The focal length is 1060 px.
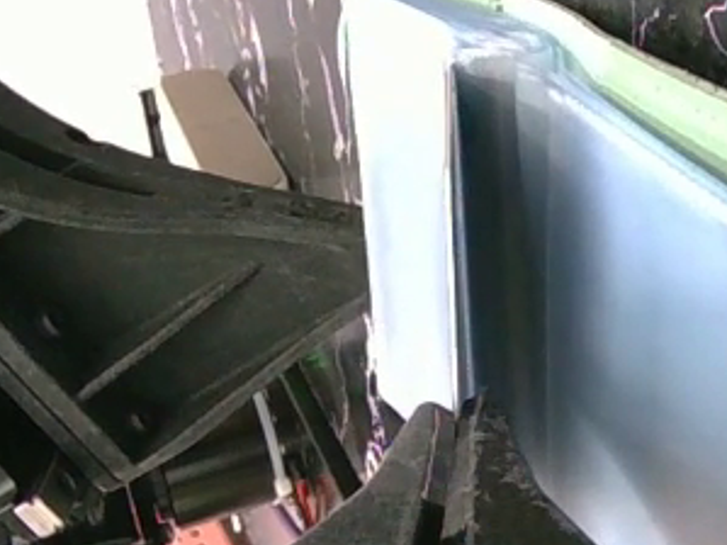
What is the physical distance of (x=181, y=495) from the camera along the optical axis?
0.457m

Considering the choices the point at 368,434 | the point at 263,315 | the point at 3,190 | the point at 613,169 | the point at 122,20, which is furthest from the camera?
the point at 122,20

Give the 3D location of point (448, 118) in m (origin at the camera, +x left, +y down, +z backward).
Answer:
(-0.014, -0.025, -0.171)

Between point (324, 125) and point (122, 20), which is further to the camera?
point (122, 20)

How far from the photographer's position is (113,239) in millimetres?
234

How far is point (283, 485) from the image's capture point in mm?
471

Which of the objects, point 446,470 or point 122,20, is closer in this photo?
point 446,470

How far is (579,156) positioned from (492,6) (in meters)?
0.042

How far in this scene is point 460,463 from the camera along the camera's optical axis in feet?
0.379

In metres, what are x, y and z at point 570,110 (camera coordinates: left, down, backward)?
(-0.029, -0.022, -0.144)

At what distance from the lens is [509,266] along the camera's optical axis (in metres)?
0.168

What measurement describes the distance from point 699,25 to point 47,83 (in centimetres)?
62.3

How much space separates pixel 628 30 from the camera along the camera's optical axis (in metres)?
0.139

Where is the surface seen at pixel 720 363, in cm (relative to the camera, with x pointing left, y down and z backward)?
(-4.1, 1.0, -11.6)

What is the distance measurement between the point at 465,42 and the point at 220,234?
0.292ft

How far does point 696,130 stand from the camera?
0.394ft

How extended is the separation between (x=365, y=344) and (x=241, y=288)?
0.114m

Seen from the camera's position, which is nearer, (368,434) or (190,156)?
(368,434)

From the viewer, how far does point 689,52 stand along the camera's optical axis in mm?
127

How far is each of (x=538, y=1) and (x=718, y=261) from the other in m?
0.060

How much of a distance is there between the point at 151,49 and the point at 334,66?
1.472 ft

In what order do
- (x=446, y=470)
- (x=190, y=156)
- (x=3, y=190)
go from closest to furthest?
1. (x=446, y=470)
2. (x=3, y=190)
3. (x=190, y=156)

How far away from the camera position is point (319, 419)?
44.8cm
